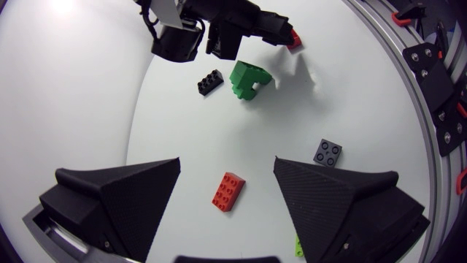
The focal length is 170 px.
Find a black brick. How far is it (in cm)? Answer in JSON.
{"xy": [210, 82], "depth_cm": 37.4}
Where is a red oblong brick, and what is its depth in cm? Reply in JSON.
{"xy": [228, 191], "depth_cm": 25.1}
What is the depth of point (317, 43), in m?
0.26
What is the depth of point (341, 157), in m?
0.18
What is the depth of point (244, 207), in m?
0.24
